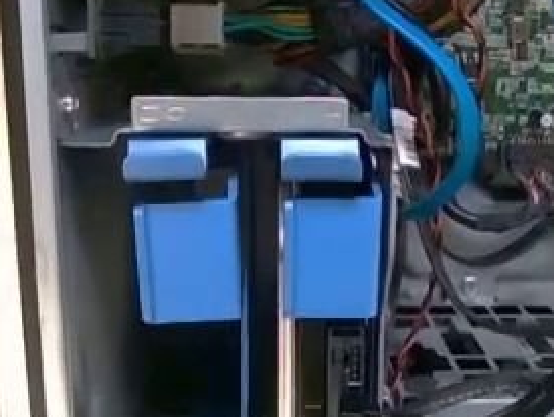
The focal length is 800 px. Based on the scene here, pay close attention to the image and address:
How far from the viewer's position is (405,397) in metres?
0.243

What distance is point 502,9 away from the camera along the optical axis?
29.0cm

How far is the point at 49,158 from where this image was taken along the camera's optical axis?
154 mm

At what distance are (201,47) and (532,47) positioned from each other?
138 mm

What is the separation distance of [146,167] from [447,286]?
18.5 centimetres

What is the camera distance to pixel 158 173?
163mm

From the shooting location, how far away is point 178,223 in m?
0.168

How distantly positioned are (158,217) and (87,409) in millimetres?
54

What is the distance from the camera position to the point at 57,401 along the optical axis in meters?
0.164

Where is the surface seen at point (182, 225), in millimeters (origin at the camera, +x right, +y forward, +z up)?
(-19, 168, -4)

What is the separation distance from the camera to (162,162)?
0.162m

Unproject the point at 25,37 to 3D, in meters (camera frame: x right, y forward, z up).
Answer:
(-0.046, 0.148, 0.031)

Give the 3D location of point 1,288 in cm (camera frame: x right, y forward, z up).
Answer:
(-11.2, 32.8, -3.2)

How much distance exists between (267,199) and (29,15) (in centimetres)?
6.3

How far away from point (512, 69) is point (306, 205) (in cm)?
16.0

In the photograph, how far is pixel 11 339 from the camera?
33.2 centimetres

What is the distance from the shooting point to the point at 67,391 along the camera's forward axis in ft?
0.542
